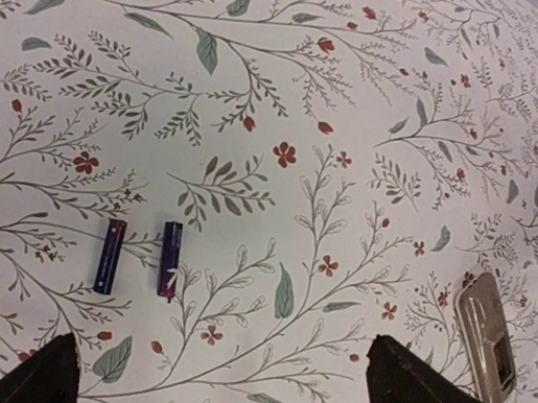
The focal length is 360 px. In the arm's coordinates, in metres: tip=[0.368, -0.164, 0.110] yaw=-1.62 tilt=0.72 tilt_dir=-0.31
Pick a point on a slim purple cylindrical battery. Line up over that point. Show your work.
Slim purple cylindrical battery: at (168, 266)
Spot straight below the gripper: (183, 312)
Gap right in the image ~ -0.009 m
Gap up in the image ~ 0.028 m
Image right, in the arm's axes = (cos(yaw), sin(yaw)) = (cos(-1.62), sin(-1.62)) = (-0.049, -0.999)
Image up, in the arm's axes = (-sin(yaw), cos(yaw)) = (0.999, -0.049)
Move = gap right * image right + gap up * image up = -0.009 * (-0.049, -0.999) + 0.028 * (0.999, -0.049) = (0.028, 0.008) m
Goal = tip + move = (0.368, -0.164) + (0.028, 0.008) = (0.396, -0.156) m
Length of the move = sqrt(0.028**2 + 0.008**2) = 0.029 m
Already lined up (within 0.02 m)? 0.029 >= 0.02, so no
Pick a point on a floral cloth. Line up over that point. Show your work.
Floral cloth: at (333, 102)
Spot straight below the gripper: (183, 312)
Gap right in the image ~ 0.108 m
Gap up in the image ~ 0.144 m
Image right, in the arm's axes = (cos(yaw), sin(yaw)) = (cos(-1.62), sin(-1.62)) = (-0.049, -0.999)
Image up, in the arm's axes = (-sin(yaw), cos(yaw)) = (0.999, -0.049)
Move = gap right * image right + gap up * image up = 0.108 * (-0.049, -0.999) + 0.144 * (0.999, -0.049) = (0.139, -0.115) m
Goal = tip + move = (0.368, -0.164) + (0.139, -0.115) = (0.507, -0.279) m
Length of the move = sqrt(0.139**2 + (-0.115)**2) = 0.180 m
Already lined up (within 0.02 m)? 0.180 >= 0.02, so no
